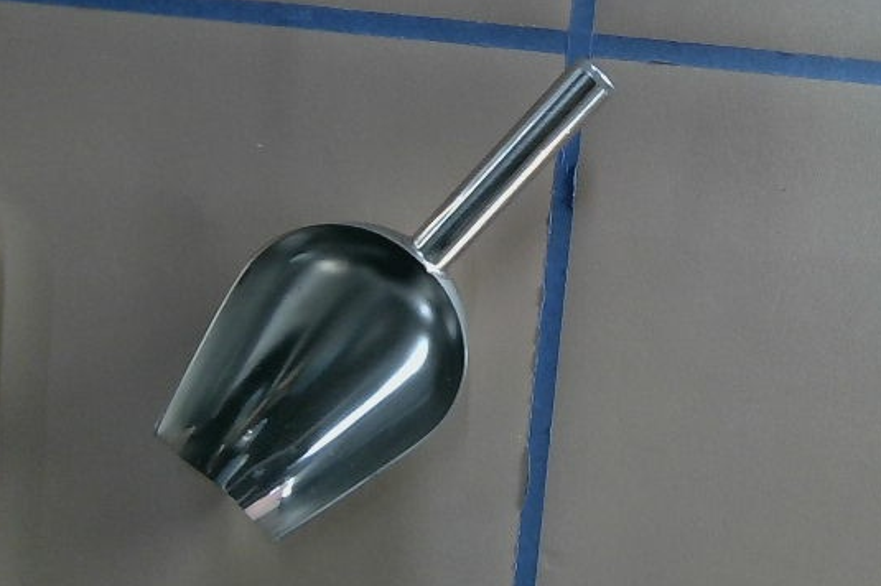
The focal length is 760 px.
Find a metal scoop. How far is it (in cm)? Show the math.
Position in the image: (325, 367)
Edges: (221, 486), (585, 63)
Span in pixels = sqrt((585 - 221)^2 + (486 - 63)^2) = 558 px
True span: about 23.3 cm
Distance from the camera = focal length * true span / span in pixels = 760 * 23.3 / 558 = 31.7 cm
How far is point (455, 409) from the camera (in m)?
0.341
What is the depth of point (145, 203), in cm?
33.3
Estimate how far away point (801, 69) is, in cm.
33.0
